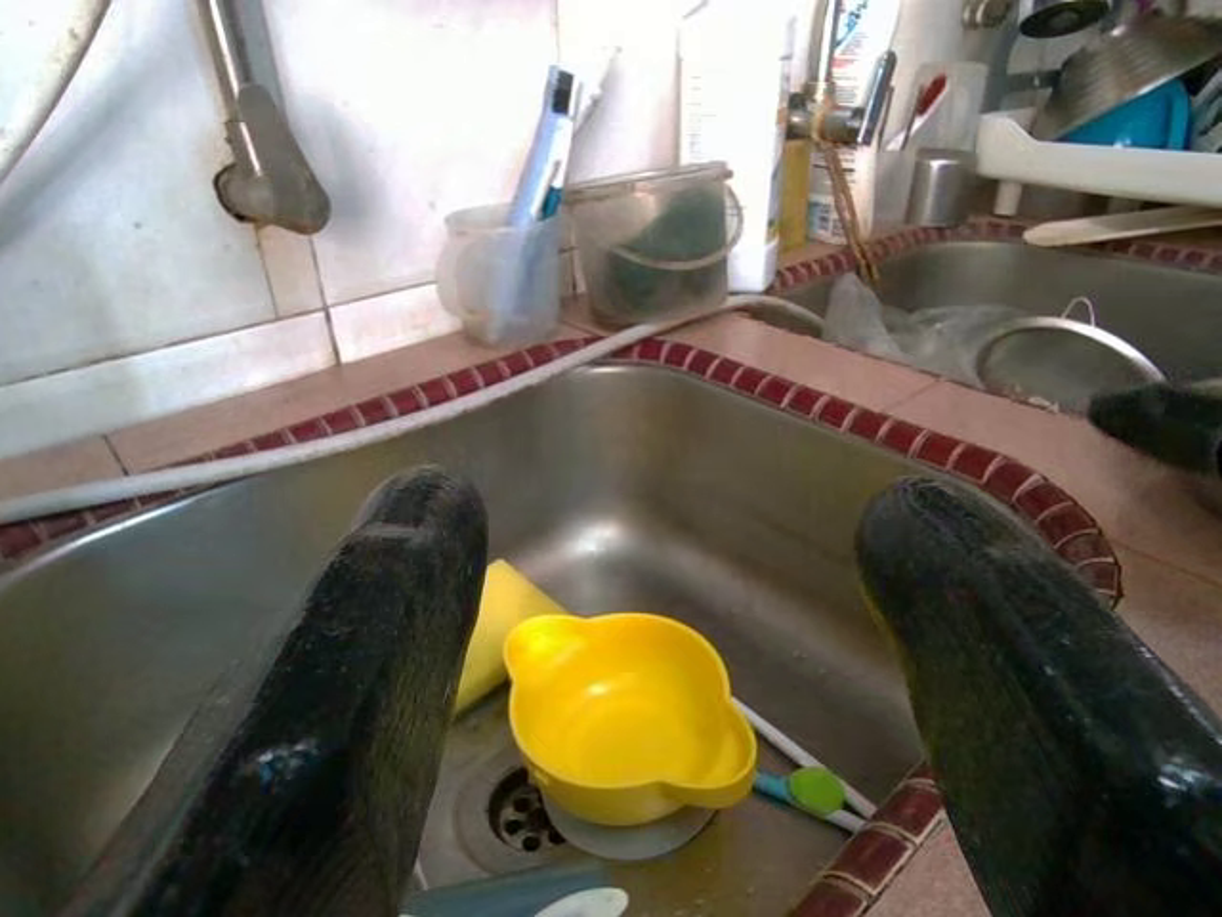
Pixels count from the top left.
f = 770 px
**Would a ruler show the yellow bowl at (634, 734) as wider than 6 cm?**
yes

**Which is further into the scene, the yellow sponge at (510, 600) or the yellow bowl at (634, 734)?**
the yellow sponge

